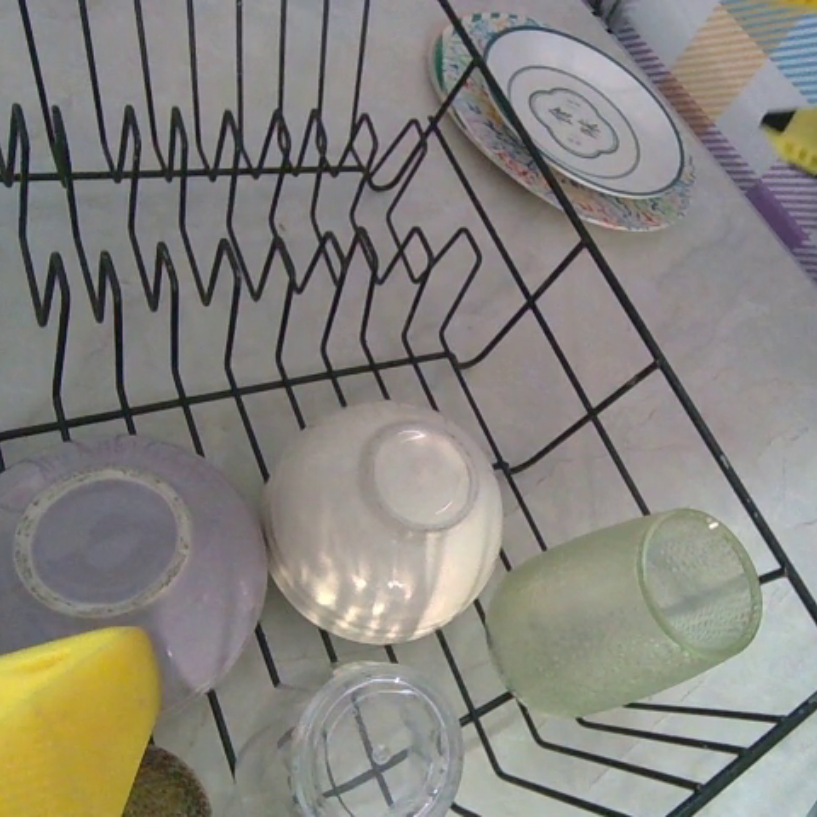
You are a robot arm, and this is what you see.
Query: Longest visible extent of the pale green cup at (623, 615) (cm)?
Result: 12.2
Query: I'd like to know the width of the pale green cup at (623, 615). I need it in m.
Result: 0.065
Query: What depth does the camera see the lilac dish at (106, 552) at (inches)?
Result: 8.4
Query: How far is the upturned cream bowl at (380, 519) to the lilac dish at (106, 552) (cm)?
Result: 9.5
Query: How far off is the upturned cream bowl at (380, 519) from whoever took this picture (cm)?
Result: 26.5
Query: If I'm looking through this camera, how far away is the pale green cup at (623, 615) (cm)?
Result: 24.6
